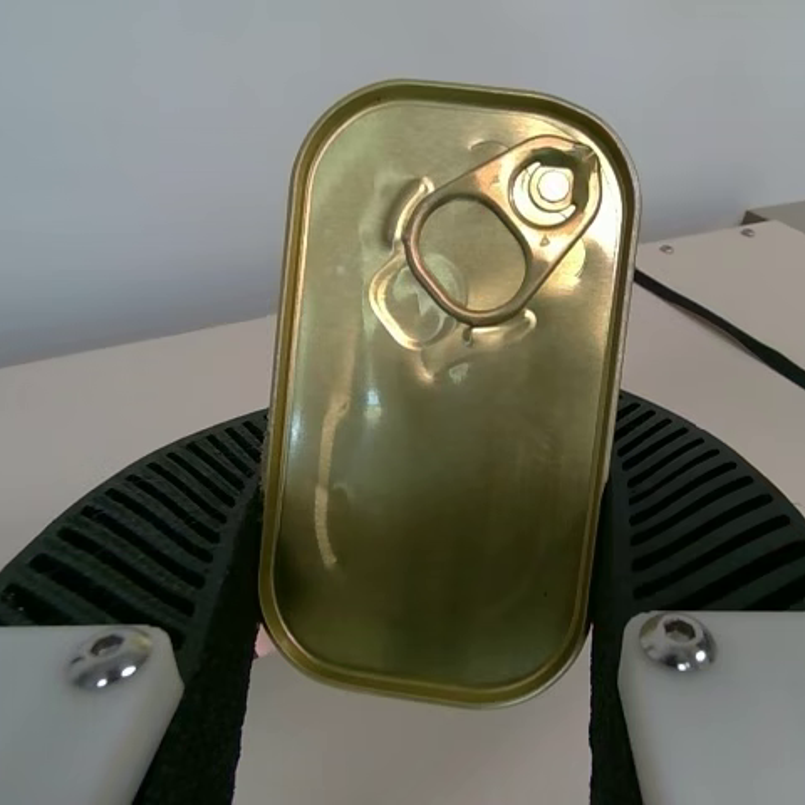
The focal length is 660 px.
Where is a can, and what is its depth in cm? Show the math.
Location: (465, 217)
Opposite edges: (407, 696), (477, 88)
Span in the image = √((477 − 407)² + (696 − 88)²) = 612 px
Real span ≈ 9.2 cm
Depth = focal length × real span ÷ span in the image = 660 × 9.2 ÷ 612 = 9.9 cm
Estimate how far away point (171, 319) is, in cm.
48.0
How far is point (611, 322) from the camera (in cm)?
9.7
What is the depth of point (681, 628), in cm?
6.8
